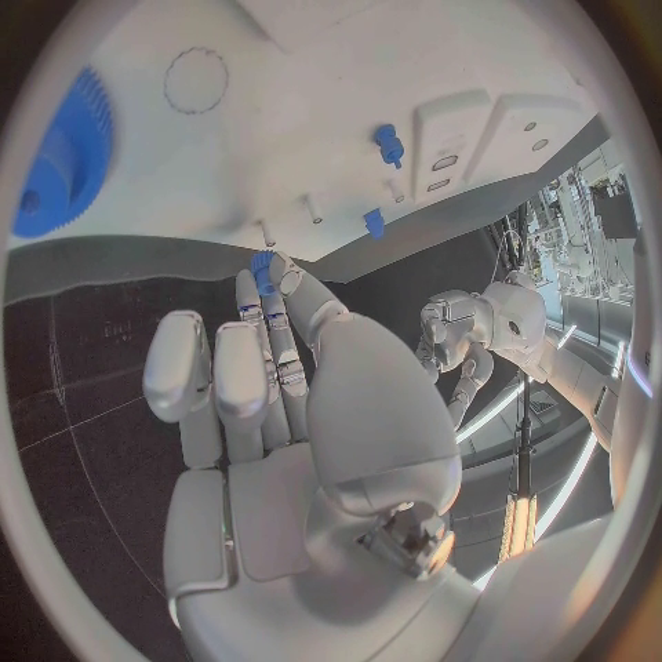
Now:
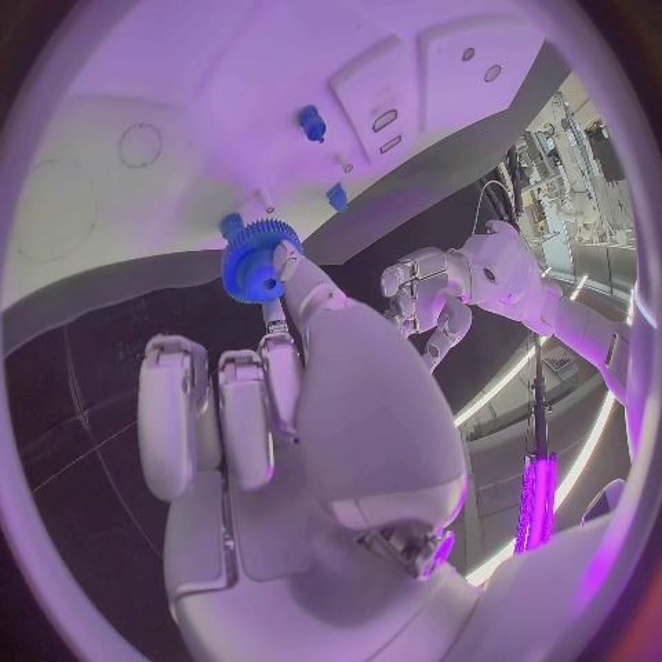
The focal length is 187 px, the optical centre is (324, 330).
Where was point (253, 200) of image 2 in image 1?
[297, 205]
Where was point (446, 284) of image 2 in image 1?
[471, 329]
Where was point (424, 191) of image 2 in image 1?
[442, 228]
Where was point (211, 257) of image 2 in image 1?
[232, 254]
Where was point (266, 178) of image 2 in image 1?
[320, 185]
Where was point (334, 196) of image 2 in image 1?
[373, 220]
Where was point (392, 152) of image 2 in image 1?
[436, 191]
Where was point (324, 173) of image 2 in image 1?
[372, 195]
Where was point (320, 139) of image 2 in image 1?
[397, 164]
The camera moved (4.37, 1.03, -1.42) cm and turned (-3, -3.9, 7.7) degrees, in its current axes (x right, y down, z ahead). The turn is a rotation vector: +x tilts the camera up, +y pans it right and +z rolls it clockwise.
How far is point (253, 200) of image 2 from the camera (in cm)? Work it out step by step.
Same point in image 1: (297, 205)
Lens distortion: too large to triangulate
Depth ≈ 15.4 cm
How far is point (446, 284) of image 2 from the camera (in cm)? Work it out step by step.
Same point in image 1: (471, 329)
Lens distortion: too large to triangulate
Depth ≈ 19.5 cm
